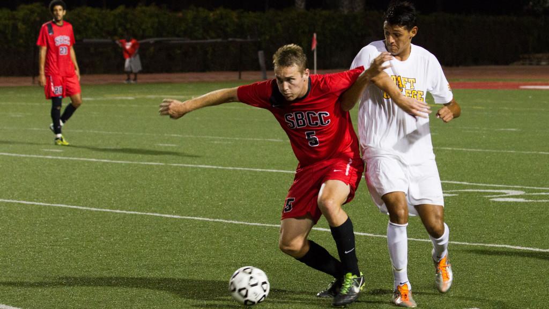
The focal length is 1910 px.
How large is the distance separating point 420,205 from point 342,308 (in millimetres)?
928

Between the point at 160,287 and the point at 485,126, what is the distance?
2303 centimetres

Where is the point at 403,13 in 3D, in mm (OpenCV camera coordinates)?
(808, -878, 11914)

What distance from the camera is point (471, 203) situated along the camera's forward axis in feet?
62.2

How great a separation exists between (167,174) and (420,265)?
1019 centimetres

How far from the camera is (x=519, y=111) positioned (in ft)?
137

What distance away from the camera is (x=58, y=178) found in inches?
902

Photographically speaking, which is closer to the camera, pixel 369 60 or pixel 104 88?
pixel 369 60

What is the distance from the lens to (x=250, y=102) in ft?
40.5

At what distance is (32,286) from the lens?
12562mm

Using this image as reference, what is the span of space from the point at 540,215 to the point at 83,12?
6288 centimetres

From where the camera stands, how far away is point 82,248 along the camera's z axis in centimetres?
1507

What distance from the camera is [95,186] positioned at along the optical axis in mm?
21734

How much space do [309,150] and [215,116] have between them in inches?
1146

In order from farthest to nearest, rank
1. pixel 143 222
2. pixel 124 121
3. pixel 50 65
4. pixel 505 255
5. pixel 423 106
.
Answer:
pixel 124 121 > pixel 50 65 > pixel 143 222 > pixel 505 255 > pixel 423 106

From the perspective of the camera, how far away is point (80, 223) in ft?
56.6

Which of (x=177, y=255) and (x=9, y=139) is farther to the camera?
(x=9, y=139)

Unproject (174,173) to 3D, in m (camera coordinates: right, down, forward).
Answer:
(-1.24, 0.23, 23.77)

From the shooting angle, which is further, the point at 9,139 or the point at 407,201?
the point at 9,139

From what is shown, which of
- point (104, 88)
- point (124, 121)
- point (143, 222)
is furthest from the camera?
point (104, 88)

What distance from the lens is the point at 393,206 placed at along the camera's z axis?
11.5m

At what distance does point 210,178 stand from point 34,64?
5093 cm

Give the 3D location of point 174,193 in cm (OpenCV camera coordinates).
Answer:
(-108, 42, 2058)
